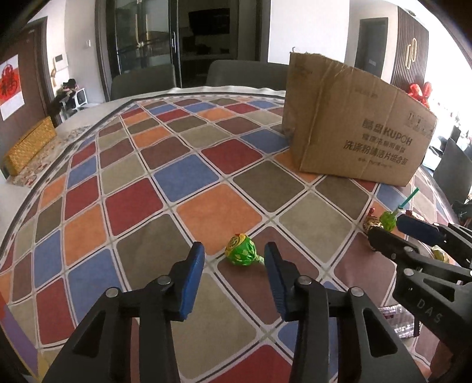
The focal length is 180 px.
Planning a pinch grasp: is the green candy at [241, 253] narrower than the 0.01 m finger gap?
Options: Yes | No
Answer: No
